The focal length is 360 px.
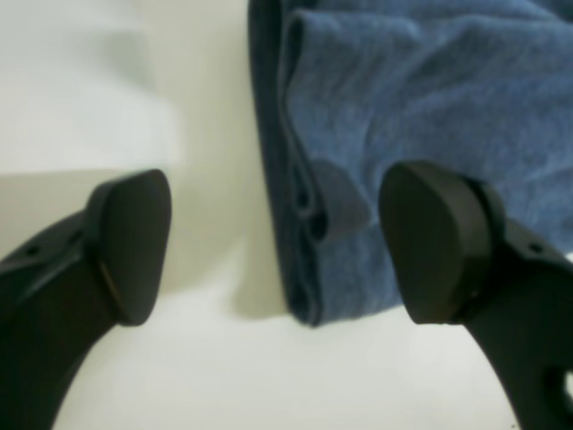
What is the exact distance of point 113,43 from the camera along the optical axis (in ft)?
0.407

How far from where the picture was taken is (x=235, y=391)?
16.4 cm

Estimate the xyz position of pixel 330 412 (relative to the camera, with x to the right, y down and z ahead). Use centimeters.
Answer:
(2.2, 10.0, 18.3)

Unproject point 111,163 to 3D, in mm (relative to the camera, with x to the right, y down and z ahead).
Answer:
(-62, -18, 131)

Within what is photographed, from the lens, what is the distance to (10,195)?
12.3 centimetres

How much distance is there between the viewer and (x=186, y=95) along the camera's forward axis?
134 mm

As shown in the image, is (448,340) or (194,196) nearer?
(194,196)

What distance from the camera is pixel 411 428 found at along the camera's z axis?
0.670ft

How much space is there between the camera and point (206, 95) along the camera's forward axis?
0.446 feet

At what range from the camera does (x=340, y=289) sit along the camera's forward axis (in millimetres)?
158

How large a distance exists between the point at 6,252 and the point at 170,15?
10.0 cm

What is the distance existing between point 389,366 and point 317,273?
7.6 cm

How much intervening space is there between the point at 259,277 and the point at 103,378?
0.073 meters

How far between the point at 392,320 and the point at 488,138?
0.097 metres

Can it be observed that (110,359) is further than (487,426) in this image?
No

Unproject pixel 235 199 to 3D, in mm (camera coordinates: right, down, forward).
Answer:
(-21, -6, 147)

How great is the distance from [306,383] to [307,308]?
0.044m

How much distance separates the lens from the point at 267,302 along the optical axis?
6.31 inches

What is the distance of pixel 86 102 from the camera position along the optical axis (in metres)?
0.125

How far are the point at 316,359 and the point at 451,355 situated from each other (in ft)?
0.276
